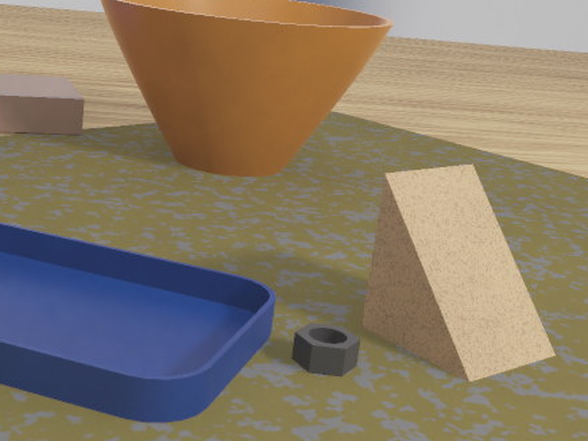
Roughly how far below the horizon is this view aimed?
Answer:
16°
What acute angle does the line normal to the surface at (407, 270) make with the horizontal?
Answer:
0°
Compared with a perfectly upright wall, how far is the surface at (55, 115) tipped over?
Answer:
0°
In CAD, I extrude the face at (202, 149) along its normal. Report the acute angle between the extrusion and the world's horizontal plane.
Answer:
32°
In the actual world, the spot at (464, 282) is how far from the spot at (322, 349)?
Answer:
5.3 centimeters
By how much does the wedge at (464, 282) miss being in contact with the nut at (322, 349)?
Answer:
2.1 centimeters
